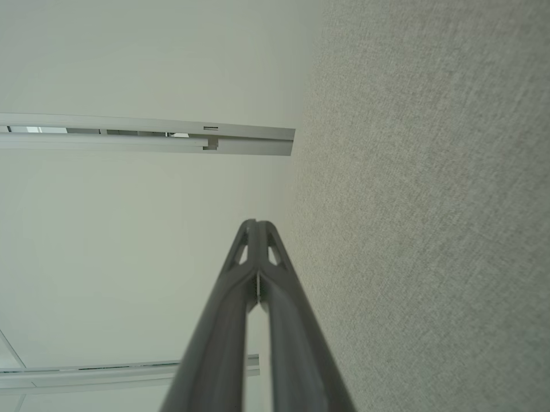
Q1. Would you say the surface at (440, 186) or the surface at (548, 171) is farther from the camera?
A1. The surface at (440, 186).

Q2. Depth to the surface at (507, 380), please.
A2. 123 mm.

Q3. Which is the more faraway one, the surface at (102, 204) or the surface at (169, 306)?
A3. The surface at (169, 306).

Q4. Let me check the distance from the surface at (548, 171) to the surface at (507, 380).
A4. 88 mm.

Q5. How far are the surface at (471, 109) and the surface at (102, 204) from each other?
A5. 541 mm.

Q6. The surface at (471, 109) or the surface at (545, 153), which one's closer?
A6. The surface at (545, 153).

